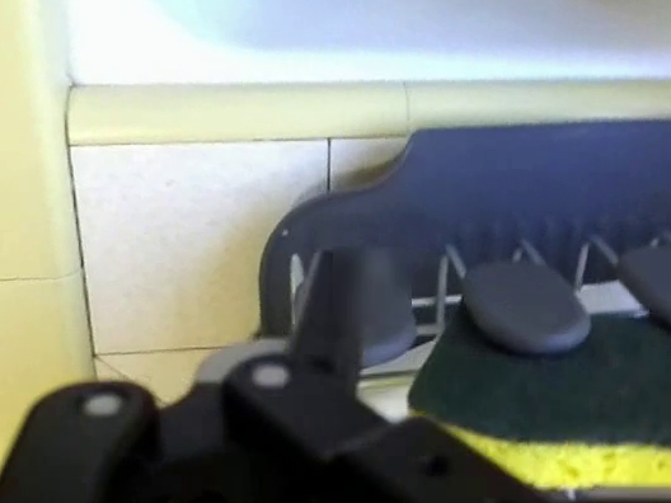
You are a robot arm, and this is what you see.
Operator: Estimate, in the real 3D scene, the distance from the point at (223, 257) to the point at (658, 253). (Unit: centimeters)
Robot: Best guess: 19.7 centimeters.
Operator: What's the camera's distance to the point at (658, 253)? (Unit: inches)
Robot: The point at (658, 253) sits about 13.6 inches away.
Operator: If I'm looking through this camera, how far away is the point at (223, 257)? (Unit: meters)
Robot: That's 0.438 meters.
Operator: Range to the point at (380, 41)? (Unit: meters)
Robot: Approximately 0.432 meters.
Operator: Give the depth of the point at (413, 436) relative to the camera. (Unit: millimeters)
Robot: The camera is 97 millimeters from the point at (413, 436).
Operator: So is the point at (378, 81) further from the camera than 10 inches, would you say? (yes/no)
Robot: Yes.
